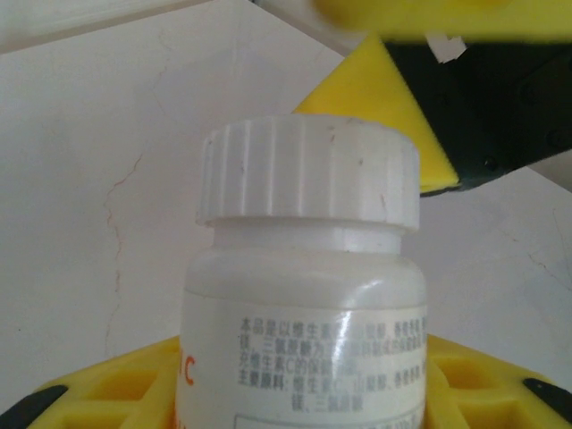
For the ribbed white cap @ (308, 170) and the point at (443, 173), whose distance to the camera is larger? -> point at (443, 173)
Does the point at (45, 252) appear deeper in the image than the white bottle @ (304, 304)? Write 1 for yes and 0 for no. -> 1
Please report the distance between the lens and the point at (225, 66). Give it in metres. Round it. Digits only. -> 0.49
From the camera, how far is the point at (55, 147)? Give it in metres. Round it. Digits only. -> 0.33
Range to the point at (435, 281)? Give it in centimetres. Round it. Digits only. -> 35
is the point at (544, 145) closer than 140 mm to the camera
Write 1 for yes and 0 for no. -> 1
